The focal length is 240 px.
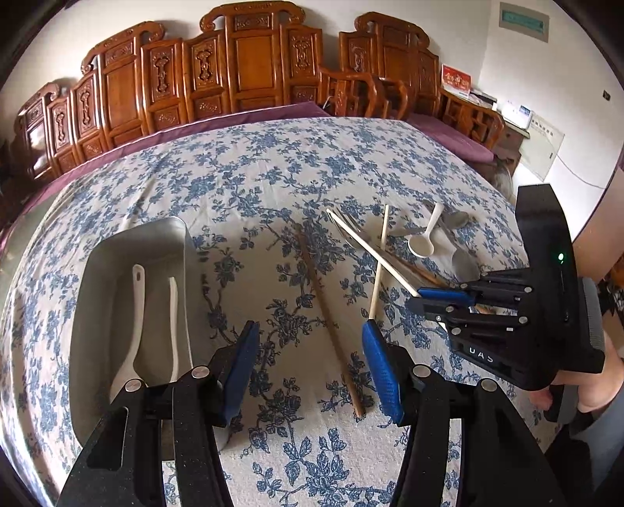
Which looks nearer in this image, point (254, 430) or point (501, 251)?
point (254, 430)

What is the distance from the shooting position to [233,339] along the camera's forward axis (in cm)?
18.8

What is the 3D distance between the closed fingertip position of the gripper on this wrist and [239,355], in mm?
51

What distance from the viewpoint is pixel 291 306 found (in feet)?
0.693

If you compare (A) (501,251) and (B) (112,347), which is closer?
(B) (112,347)

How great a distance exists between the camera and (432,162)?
0.433m

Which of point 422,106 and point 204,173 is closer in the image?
point 204,173

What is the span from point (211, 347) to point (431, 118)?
1541 mm

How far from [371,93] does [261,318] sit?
0.772m

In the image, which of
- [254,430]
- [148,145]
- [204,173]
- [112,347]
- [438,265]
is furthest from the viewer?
[148,145]

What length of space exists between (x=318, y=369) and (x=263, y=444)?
7.5 centimetres

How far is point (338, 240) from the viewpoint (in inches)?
10.50

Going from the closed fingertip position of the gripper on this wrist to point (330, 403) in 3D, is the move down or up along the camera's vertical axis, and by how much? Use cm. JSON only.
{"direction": "down", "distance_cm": 6.9}

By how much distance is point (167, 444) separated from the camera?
121mm

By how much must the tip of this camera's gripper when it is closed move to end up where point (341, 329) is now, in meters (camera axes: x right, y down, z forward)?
(0.026, 0.020, 0.069)

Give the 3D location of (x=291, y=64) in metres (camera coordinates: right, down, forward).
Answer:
(-0.098, -0.998, 0.875)

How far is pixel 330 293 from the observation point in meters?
0.222

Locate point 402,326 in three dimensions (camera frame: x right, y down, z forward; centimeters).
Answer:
(8.3, 5.5, 20.3)

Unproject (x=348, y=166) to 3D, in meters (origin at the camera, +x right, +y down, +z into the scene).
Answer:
(0.063, -0.167, 0.379)

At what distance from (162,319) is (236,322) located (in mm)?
75

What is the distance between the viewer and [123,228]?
0.877 feet

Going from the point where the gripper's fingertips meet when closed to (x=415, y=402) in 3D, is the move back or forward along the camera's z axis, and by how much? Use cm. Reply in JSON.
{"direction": "back", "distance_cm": 6.6}

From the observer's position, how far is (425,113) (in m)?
1.185

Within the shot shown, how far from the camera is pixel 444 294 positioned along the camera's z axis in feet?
0.621

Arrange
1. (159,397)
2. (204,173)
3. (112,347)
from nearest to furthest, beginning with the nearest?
1. (159,397)
2. (112,347)
3. (204,173)

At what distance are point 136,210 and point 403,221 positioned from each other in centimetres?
39.1

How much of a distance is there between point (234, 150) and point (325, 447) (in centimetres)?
47.4
